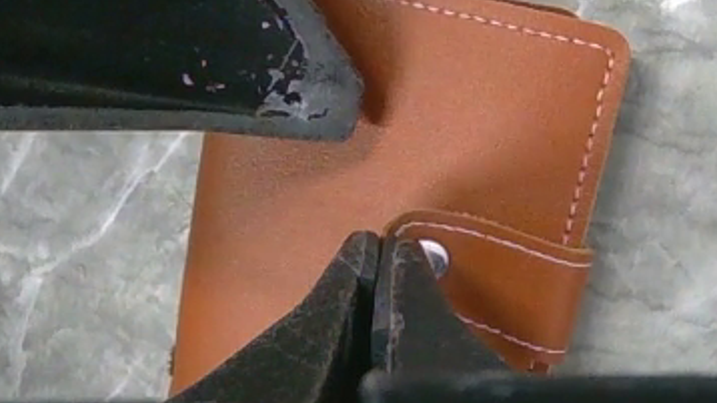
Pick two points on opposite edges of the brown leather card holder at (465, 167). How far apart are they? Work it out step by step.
Real size: about 7.9 cm
Opposite edges: (201, 170), (585, 239)
Apparent size = sqrt((585 - 201)^2 + (239 - 170)^2) = 390 px
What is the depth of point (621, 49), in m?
0.153
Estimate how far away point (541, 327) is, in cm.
15.6
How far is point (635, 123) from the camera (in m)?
0.163
